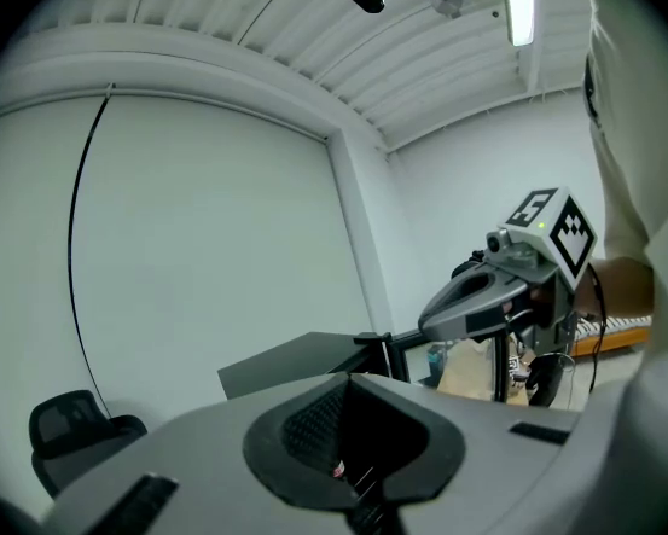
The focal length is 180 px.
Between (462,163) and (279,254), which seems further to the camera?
(462,163)

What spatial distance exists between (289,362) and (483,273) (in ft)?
1.56

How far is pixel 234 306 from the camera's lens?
0.84 m

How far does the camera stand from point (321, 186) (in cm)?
151.7

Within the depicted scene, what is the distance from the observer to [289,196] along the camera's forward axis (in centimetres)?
124.1

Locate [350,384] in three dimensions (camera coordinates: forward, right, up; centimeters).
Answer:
(9.5, 0.9, -6.9)

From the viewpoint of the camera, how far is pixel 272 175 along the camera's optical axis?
3.857 feet

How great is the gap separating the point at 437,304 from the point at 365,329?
1422mm

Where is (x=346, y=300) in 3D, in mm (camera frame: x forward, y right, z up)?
(1401, 93, -255)

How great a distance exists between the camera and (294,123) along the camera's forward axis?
1390 mm

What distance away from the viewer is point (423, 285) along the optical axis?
2.06 meters

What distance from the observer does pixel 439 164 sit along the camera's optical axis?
1.89 meters

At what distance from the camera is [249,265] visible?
0.94 metres

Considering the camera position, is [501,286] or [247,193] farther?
[247,193]

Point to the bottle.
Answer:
(338, 469)

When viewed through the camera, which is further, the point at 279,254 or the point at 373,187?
the point at 373,187

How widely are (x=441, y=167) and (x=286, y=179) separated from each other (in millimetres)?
1837

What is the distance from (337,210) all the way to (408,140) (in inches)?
58.68
